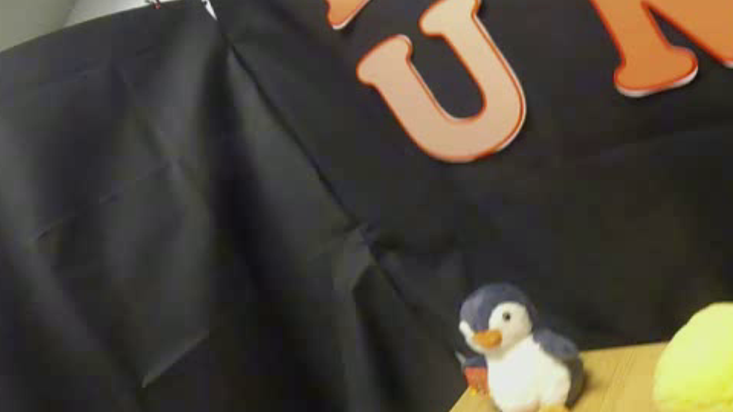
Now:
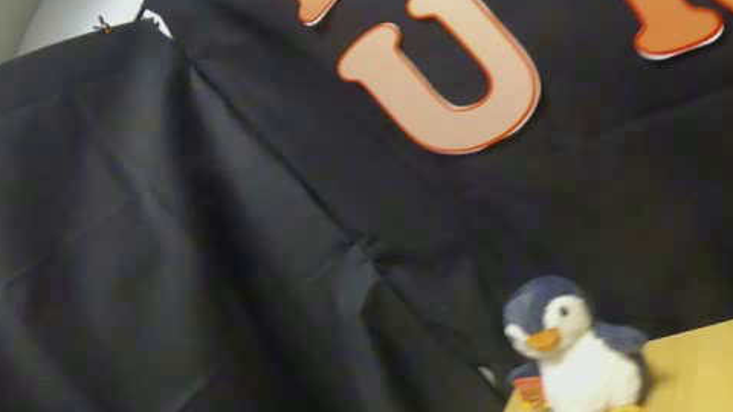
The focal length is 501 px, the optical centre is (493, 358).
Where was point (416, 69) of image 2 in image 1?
[422, 80]
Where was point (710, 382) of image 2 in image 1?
[636, 395]
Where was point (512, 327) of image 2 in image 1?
[463, 323]
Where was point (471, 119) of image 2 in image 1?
[465, 132]
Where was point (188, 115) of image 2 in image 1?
[222, 94]
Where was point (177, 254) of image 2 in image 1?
[196, 222]
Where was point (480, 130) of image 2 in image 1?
[472, 142]
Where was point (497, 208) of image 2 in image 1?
[484, 212]
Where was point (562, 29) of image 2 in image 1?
[556, 55]
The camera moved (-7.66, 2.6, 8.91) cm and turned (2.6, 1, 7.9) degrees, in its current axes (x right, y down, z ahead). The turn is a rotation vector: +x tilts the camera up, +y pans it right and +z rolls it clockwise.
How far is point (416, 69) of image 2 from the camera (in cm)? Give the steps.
Match in image 1: (422, 80)
Lens distortion: too large to triangulate
Estimated depth ≈ 63.6 cm
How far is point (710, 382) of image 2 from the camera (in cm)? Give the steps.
Match in image 1: (636, 395)
Lens distortion: too large to triangulate
Estimated depth ≈ 56.3 cm
